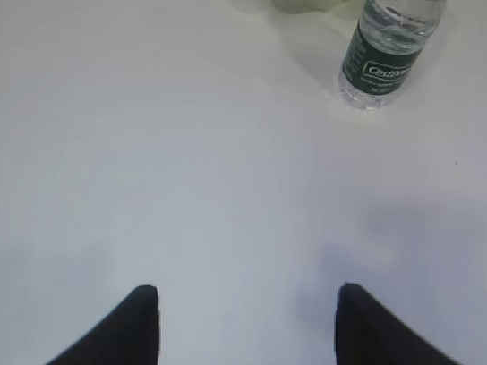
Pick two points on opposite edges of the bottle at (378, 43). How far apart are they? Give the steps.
Physical size ≈ 5.5 cm
Edge pixels: (354, 34), (416, 59)
Size in the image = √((416 − 354)² + (59 − 34)²) = 67 px
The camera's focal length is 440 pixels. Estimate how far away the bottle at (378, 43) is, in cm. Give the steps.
Distance = focal length × physical size ÷ size in the image = 440 × 5.5 ÷ 67 = 36.1 cm
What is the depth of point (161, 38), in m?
0.460
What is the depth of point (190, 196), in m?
0.396
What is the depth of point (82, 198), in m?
0.393
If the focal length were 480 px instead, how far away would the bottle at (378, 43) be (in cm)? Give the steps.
Distance = focal length × physical size ÷ size in the image = 480 × 5.5 ÷ 67 = 39.4 cm
